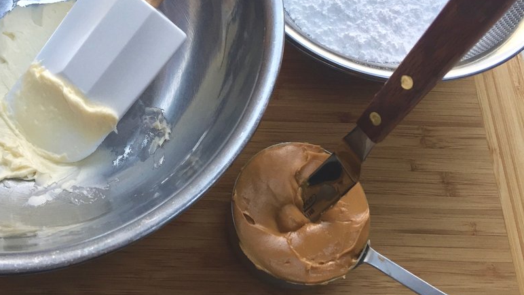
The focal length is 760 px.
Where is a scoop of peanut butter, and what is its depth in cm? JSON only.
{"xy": [288, 221], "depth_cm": 35.9}
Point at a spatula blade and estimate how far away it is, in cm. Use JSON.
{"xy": [107, 49], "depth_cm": 38.4}
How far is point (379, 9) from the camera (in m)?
0.434
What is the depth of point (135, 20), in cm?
38.0
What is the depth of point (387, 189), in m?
0.409
